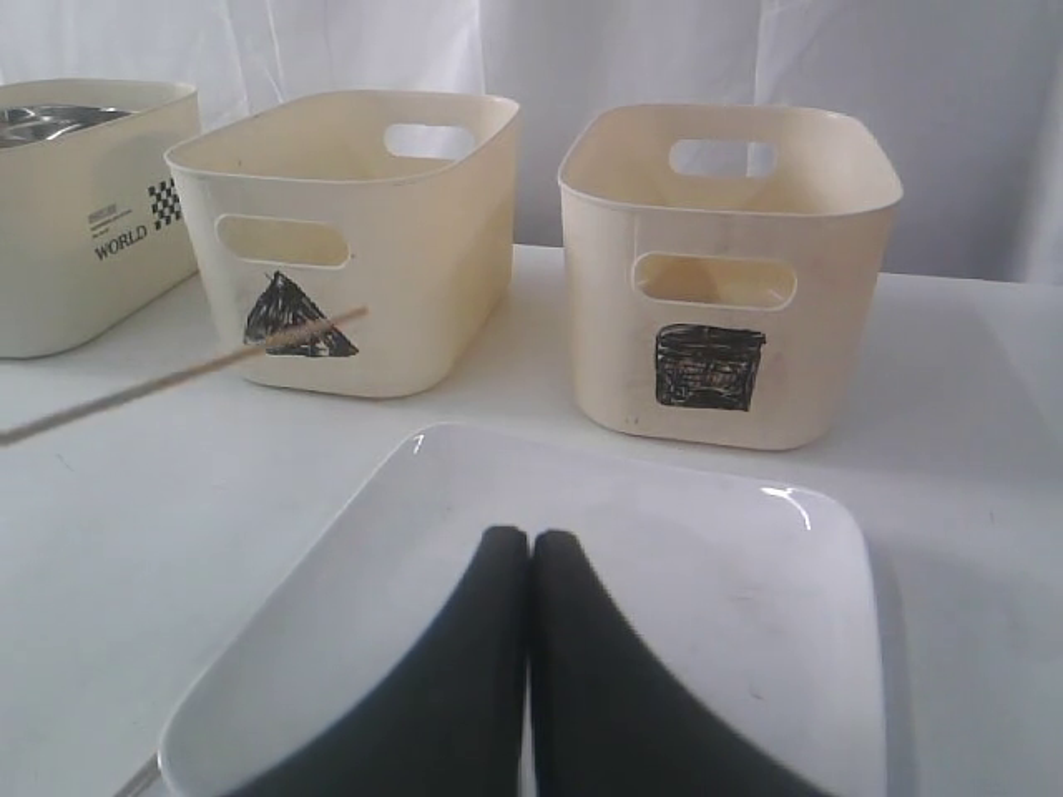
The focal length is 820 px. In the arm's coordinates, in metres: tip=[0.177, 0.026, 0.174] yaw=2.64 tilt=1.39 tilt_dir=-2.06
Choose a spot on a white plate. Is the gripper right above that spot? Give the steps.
White plate: pixel (739, 576)
Spot straight below the gripper: below the picture
Gap right in the picture ~ 0.086 m
Gap up in the picture ~ 0.180 m
Picture right, in the arm's axes = (cos(yaw), sin(yaw)) = (cos(2.64), sin(2.64)) = (-0.877, 0.481)
Picture up, in the arm's axes = (-sin(yaw), cos(yaw)) = (-0.481, -0.877)
Move = gap right * picture right + gap up * picture up = 0.086 * (-0.877, 0.481) + 0.180 * (-0.481, -0.877) = (-0.162, -0.116) m
Goal = tip + move = (0.177, 0.026) + (-0.162, -0.116) = (0.015, -0.090) m
Length of the move = sqrt((-0.162)**2 + (-0.116)**2) = 0.199 m
Lined up (within 0.02 m)? 0.199 >= 0.02, so no
